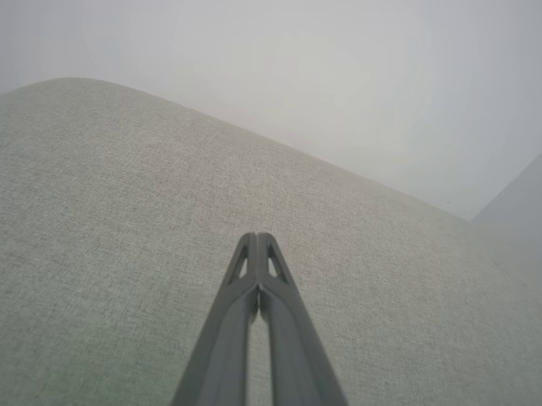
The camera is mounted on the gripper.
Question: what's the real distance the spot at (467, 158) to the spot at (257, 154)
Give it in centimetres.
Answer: about 58.7 cm

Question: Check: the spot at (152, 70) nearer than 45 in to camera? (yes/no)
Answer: yes

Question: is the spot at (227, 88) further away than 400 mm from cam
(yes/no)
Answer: yes

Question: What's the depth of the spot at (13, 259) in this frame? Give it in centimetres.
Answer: about 16.6 cm

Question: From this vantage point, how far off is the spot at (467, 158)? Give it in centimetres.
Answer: about 68.3 cm

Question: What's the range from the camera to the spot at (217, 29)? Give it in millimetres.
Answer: about 536 mm

